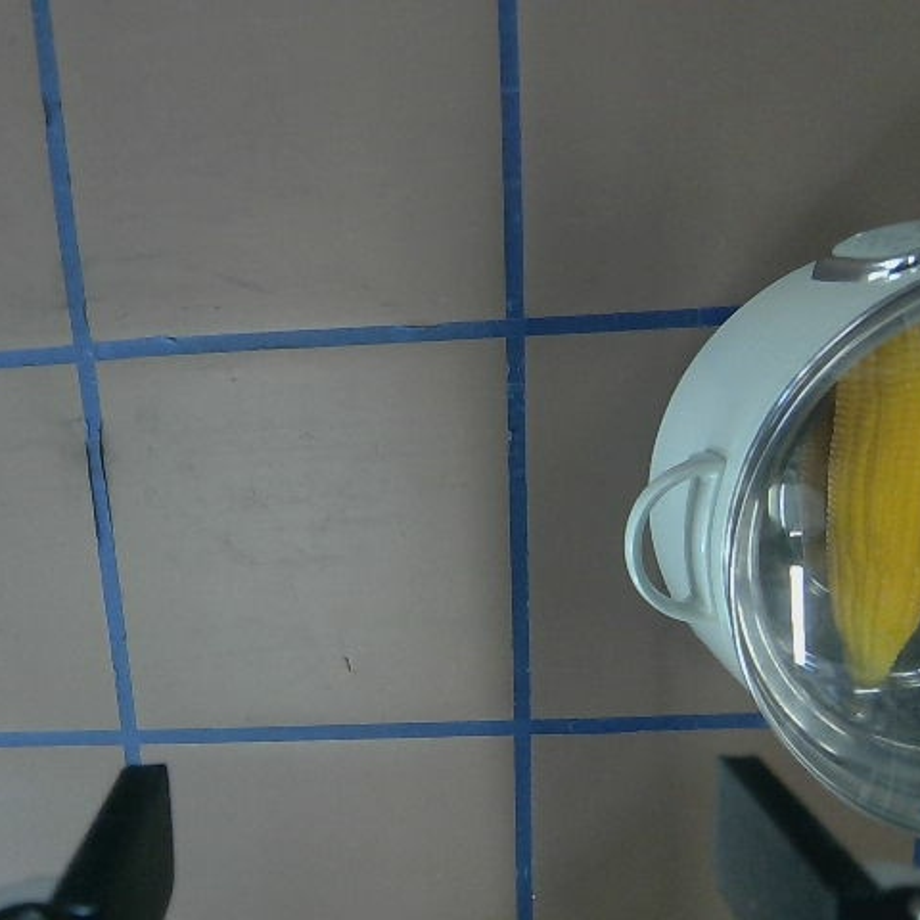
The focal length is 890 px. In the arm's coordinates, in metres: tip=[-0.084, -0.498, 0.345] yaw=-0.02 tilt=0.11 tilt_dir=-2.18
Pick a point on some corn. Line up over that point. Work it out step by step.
Corn: pixel (899, 401)
Where the gripper would land: (427, 442)
Gap right in the image: about 0.207 m
Gap up in the image: about 0.036 m
Image right, in the arm's axes = (cos(yaw), sin(yaw)) = (cos(-0.02), sin(-0.02)) = (1.000, -0.020)
Image up, in the arm's axes = (-sin(yaw), cos(yaw)) = (0.020, 1.000)
Move = gap right * image right + gap up * image up = 0.207 * (1.000, -0.020) + 0.036 * (0.020, 1.000) = (0.208, 0.032) m
New position = tip + move = (-0.084, -0.498) + (0.208, 0.032) = (0.124, -0.466) m
Length of the move = sqrt(0.208^2 + 0.032^2) = 0.210 m
Lined up before moving (within 0.02 m)? 0.210 >= 0.02, so no
